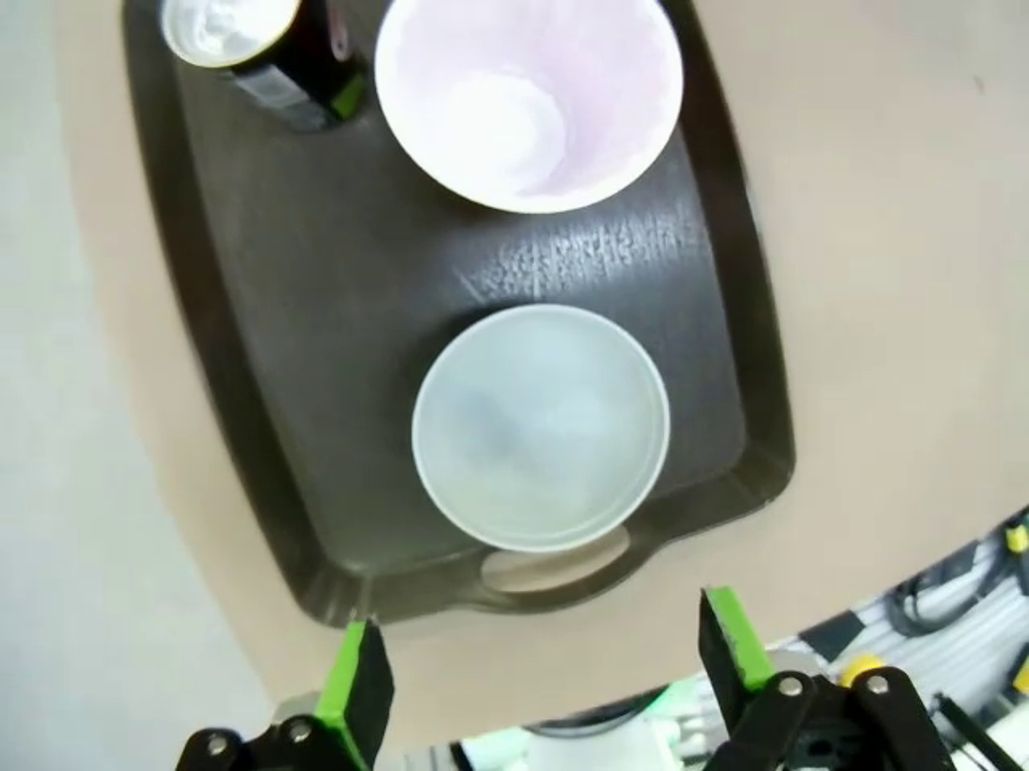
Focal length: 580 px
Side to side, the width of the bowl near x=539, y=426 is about eleven centimetres.
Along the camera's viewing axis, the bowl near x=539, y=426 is twenty-eight centimetres out.
